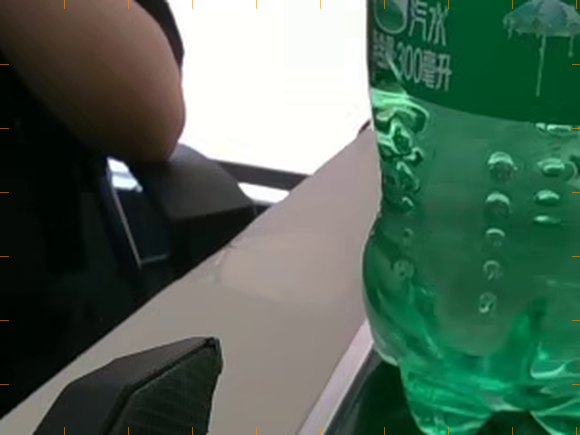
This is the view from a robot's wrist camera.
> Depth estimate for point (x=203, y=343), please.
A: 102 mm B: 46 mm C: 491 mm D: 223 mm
A: 102 mm
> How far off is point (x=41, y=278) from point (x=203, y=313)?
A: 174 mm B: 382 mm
B: 382 mm
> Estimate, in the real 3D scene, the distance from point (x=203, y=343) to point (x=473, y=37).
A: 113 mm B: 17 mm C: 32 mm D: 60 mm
D: 60 mm
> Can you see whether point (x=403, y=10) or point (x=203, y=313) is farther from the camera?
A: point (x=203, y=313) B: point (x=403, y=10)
A: point (x=203, y=313)
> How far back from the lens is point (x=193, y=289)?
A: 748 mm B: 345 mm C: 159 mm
B: 345 mm
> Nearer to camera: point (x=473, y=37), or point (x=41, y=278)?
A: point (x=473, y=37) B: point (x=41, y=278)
A: point (x=473, y=37)
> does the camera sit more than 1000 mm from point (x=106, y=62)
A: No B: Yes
A: No
